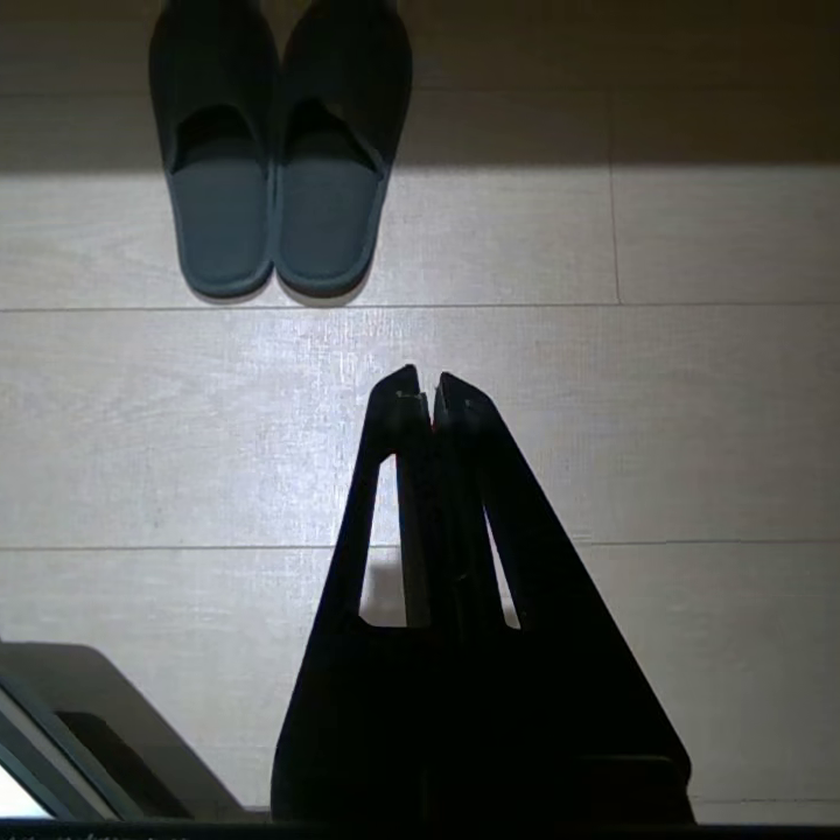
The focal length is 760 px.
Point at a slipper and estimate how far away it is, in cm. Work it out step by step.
Position in the image: (349, 60)
Opposite edges: (274, 134), (393, 156)
Size in pixels = √((393 - 274)² + (156 - 134)²) = 121 px
True size ≈ 10.1 cm
Distance = focal length × true size / size in pixels = 760 × 10.1 / 121 = 63.4 cm
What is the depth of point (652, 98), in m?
0.654
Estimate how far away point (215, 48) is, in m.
0.603
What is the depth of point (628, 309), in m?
0.627
